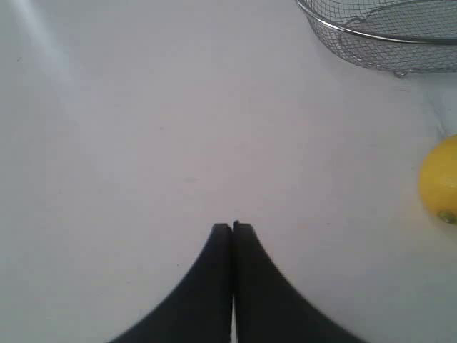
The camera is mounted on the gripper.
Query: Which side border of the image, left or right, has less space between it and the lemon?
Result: right
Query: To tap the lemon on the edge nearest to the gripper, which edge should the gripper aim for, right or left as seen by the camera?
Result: left
